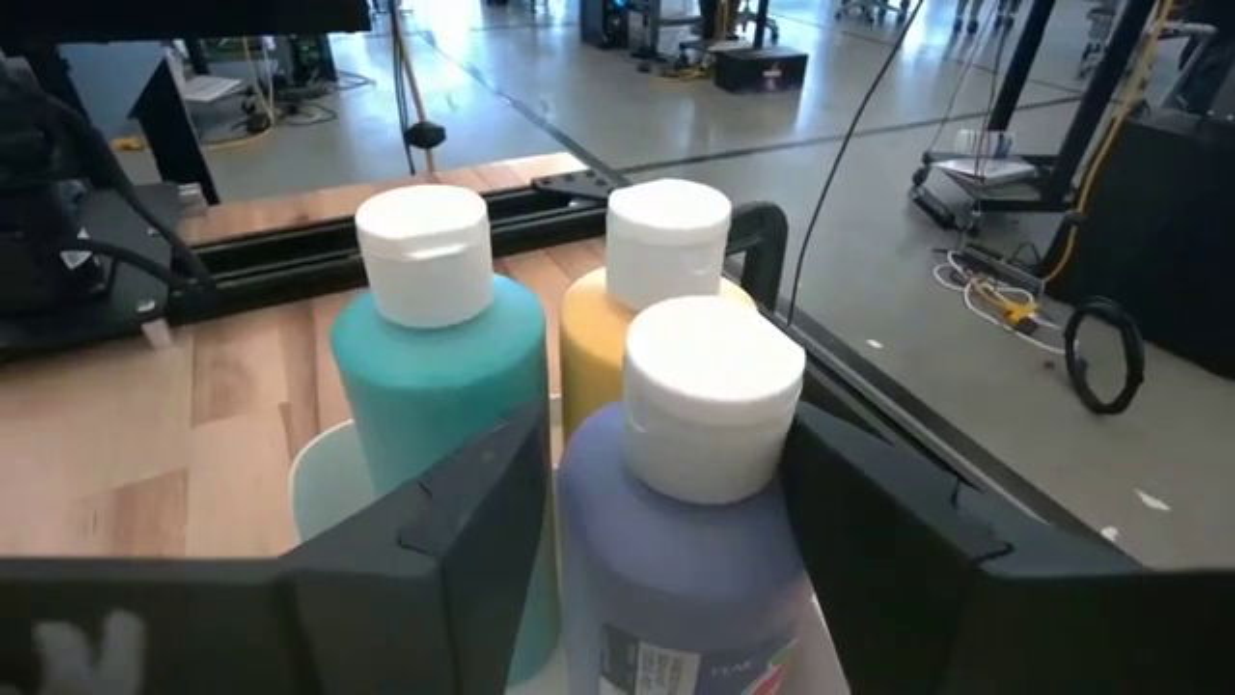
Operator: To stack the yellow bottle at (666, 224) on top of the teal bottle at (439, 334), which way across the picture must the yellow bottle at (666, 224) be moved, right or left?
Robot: Left.
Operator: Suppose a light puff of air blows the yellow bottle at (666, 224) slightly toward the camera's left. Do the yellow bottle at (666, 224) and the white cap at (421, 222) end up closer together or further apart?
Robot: Closer together.
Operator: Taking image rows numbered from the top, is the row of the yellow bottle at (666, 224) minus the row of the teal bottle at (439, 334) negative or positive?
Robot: Negative.
